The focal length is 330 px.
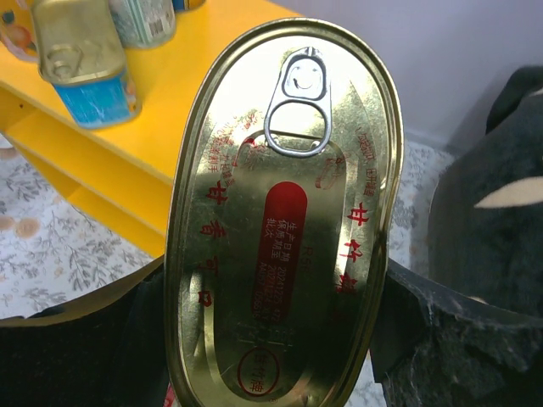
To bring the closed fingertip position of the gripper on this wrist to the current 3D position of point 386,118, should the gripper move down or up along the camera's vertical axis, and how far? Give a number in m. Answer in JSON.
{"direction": "up", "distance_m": 0.046}

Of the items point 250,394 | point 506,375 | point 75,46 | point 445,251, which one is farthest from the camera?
point 445,251

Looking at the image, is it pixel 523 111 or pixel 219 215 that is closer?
pixel 219 215

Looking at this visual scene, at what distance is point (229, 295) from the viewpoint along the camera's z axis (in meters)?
0.102

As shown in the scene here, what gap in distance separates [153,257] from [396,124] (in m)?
0.531

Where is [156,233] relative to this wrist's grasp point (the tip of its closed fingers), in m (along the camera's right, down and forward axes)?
(-0.205, 0.027, 0.428)

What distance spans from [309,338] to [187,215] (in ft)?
0.174

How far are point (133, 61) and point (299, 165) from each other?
10.34 inches

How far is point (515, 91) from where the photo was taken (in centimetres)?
52.5

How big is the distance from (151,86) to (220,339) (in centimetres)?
24.8

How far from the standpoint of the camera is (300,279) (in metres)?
0.102

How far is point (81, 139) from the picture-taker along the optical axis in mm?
439

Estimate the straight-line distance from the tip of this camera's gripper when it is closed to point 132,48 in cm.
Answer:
26.0

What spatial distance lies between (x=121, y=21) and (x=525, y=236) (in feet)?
1.515

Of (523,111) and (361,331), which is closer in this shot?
(361,331)

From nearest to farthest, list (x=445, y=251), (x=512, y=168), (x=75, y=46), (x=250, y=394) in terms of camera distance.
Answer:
(x=250, y=394)
(x=75, y=46)
(x=512, y=168)
(x=445, y=251)

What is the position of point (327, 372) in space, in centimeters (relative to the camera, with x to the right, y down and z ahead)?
(1.6, 5.1, 10.1)

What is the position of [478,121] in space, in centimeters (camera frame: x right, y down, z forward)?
(42.5, -17.9, 68.6)

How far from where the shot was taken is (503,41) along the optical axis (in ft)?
1.794

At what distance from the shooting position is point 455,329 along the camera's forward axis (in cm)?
6.3

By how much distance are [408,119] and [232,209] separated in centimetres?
73.8

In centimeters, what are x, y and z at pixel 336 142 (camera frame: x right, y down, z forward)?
(1.9, -2.0, 10.2)

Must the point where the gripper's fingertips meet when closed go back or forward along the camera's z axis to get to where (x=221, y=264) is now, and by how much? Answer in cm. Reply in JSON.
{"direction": "back", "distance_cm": 4.7}

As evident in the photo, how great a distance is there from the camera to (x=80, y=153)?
1.408ft

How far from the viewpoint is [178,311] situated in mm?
103

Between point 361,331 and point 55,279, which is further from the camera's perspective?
point 55,279

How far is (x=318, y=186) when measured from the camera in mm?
102
